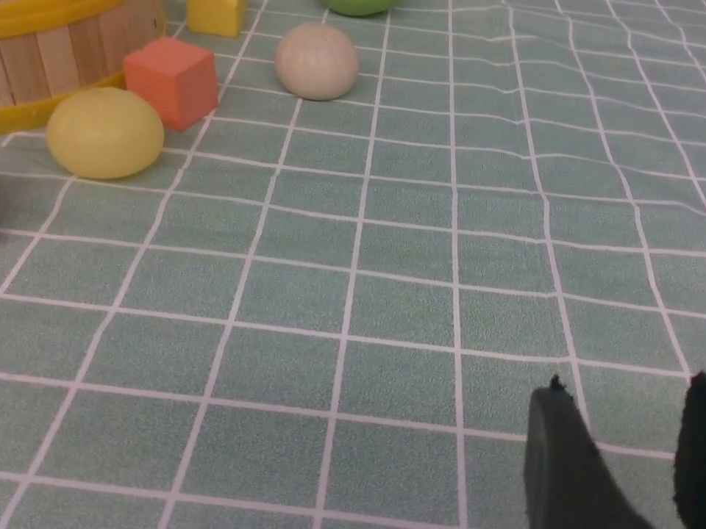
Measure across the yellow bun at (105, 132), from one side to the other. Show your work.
True span ≈ 4.5 cm
Edges: (105, 87), (105, 179)
Span in pixels = 179 - 87 = 92 px
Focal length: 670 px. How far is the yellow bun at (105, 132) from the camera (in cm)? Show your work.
Distance = focal length × true span / span in pixels = 670 × 4.5 / 92 = 32.8 cm
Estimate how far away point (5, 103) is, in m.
0.351
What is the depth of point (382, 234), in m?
0.330
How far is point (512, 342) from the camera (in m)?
0.282
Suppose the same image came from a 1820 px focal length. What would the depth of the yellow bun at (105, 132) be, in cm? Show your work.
Distance = focal length × true span / span in pixels = 1820 × 4.5 / 92 = 89.0 cm
